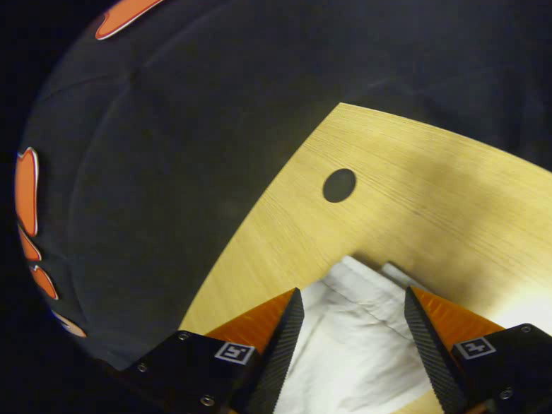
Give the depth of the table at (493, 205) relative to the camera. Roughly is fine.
6in
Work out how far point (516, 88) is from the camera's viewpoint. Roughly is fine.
8in
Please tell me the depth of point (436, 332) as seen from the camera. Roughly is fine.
3in
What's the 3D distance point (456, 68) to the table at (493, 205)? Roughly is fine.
15in
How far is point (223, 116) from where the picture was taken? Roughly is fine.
13in
